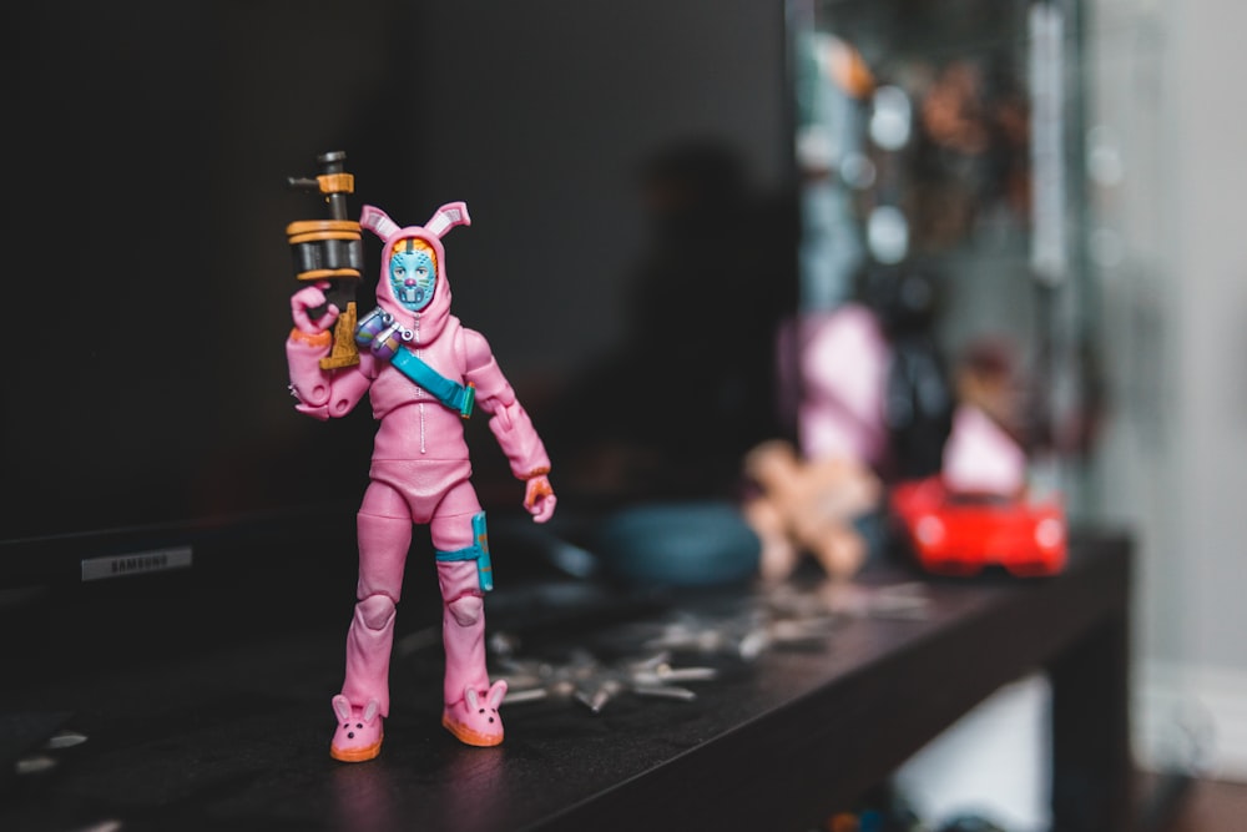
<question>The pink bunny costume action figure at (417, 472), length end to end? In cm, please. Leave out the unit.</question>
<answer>15.0</answer>
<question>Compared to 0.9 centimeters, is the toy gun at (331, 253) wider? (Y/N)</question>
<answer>Y.</answer>
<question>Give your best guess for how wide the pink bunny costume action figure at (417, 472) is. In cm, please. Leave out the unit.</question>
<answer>7.5</answer>
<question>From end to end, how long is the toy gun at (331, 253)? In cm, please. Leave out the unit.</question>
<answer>6.0</answer>
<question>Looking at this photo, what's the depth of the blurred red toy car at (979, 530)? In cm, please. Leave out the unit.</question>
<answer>79.6</answer>
